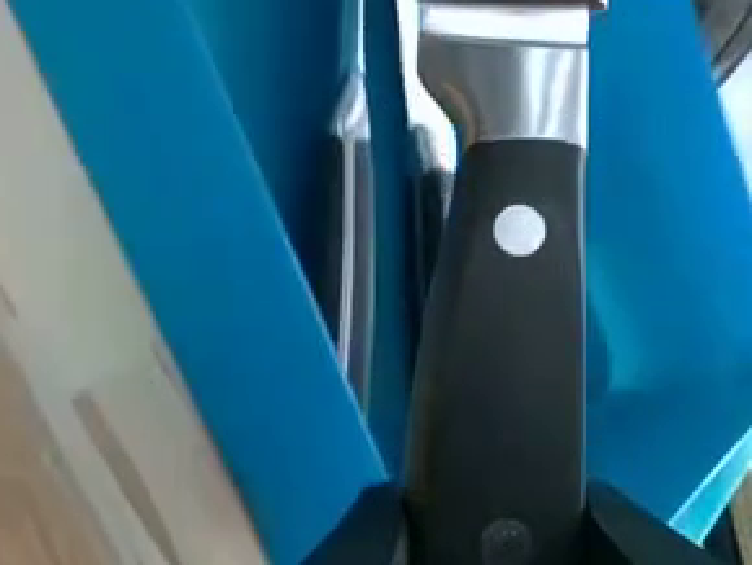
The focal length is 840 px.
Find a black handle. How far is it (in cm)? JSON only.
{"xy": [493, 475], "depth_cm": 9.2}
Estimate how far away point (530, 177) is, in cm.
9.6
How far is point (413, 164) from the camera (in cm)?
25.1
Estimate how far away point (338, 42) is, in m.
0.249
